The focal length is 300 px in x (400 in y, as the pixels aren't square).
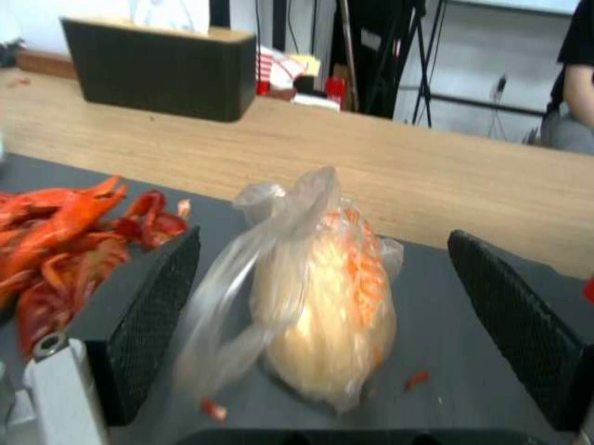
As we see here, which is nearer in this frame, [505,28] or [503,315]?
[503,315]

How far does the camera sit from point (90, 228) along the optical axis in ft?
0.61

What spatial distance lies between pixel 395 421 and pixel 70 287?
0.581ft

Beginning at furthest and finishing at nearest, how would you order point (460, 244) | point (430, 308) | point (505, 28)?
point (505, 28) > point (430, 308) > point (460, 244)

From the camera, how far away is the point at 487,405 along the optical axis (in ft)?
0.52

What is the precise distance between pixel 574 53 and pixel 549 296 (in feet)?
5.11

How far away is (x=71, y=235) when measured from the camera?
17.3 cm

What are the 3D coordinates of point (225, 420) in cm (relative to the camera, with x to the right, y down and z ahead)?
(-3.7, 7.1, 14.5)

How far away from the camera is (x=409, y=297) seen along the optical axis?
0.20 meters

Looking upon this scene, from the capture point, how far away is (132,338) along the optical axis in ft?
0.25

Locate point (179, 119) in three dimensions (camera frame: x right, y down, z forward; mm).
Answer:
(-155, -102, 379)

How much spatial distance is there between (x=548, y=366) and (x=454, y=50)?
242.0 centimetres

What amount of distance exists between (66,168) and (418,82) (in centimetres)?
223.0

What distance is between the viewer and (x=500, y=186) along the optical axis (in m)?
0.32

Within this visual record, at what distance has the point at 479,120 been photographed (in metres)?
2.22

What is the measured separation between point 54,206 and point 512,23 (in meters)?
2.51

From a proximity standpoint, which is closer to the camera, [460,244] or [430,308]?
[460,244]

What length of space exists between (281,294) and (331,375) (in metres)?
0.04

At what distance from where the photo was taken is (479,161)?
0.35 m

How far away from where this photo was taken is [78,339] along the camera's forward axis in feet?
0.23

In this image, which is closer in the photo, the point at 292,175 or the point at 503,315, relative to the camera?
the point at 503,315

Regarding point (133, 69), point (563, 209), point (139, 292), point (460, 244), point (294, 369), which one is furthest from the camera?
point (133, 69)

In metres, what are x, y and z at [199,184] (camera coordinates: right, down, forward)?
(-0.096, -0.029, 0.283)
